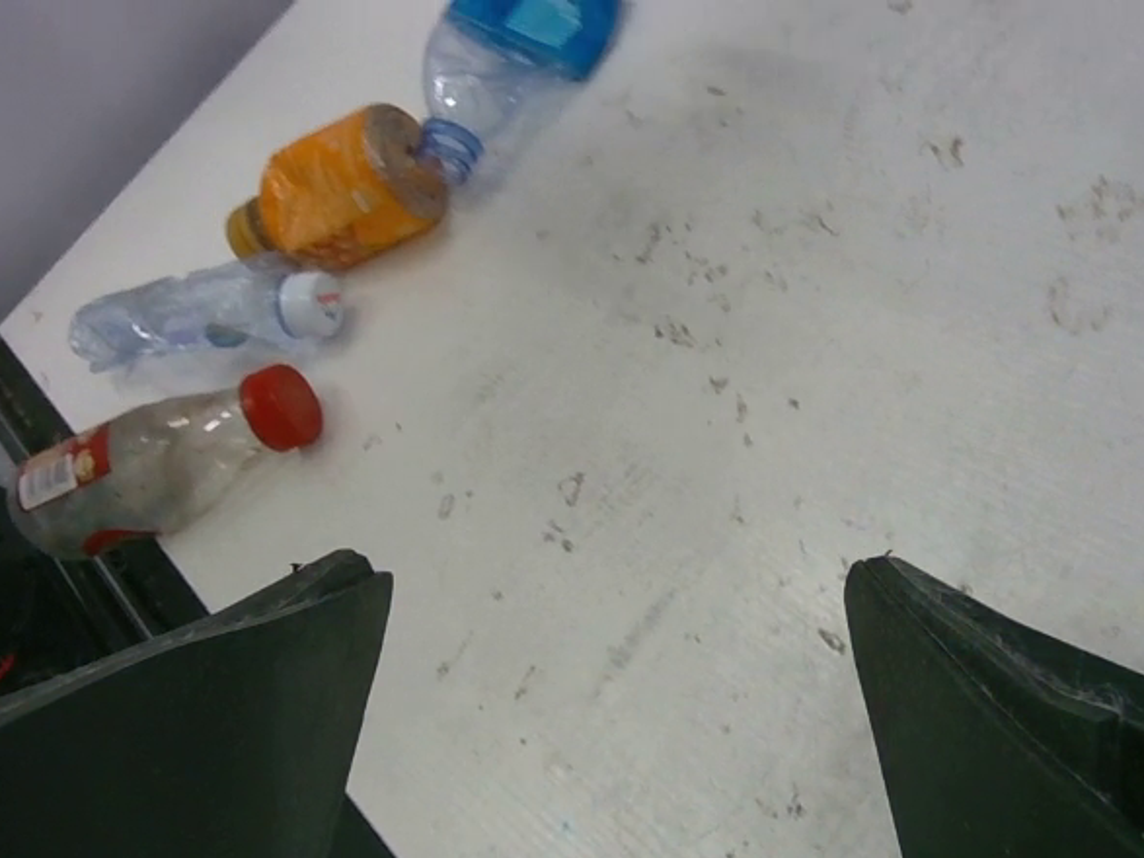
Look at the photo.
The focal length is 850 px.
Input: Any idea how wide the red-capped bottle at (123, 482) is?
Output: ~0.059 m
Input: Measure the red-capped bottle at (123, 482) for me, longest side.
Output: ~0.153 m
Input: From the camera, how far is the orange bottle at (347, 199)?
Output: ~0.415 m
